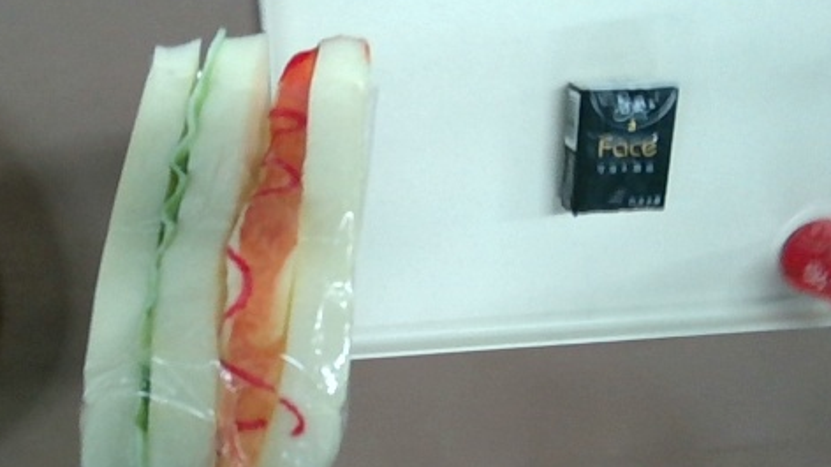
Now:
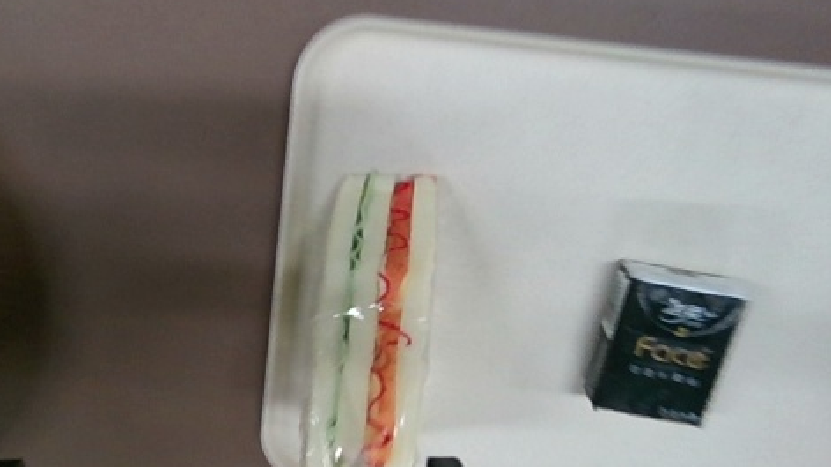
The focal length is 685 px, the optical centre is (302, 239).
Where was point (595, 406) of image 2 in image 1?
[576, 213]
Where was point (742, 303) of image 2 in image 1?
[675, 90]
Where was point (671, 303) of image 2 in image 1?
[619, 103]
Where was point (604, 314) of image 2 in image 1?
[565, 132]
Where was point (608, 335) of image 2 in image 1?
[572, 148]
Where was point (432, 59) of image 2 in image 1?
out of view
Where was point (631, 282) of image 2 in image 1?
[582, 95]
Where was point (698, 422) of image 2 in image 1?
[662, 204]
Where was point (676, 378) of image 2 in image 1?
[636, 168]
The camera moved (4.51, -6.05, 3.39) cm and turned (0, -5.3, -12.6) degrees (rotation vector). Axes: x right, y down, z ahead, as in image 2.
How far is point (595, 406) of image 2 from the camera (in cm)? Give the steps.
In image 1: (576, 213)
Lens distortion: small
With the camera's turn undone = (576, 213) rotated by (0, 5.3, 12.6) degrees = (651, 282)
Parallax in y = 282 - 406 = -124 px
Pixels from centre = 282 - 239 = 43 px
Depth = (focal length * move down - pixels from centre * move ahead) / parallax = (685 * (-6.05) - 43 * 3.39) / (-124) = (-4144.25 - 145.77) / (-124) = -4290.02 / (-124) = 34.6 cm
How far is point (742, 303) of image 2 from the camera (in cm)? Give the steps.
In image 1: (675, 90)
Lens distortion: small
With the camera's turn undone = (675, 90) rotated by (0, 5.3, 12.6) degrees = (787, 178)
Parallax in y = 178 - 303 = -125 px
Pixels from centre = 178 - 239 = -61 px
Depth = (focal length * move down - pixels from centre * move ahead) / parallax = (685 * (-6.05) - (-61) * 3.39) / (-125) = (-4144.25 - (-206.79)) / (-125) = -3937.46 / (-125) = 31.5 cm
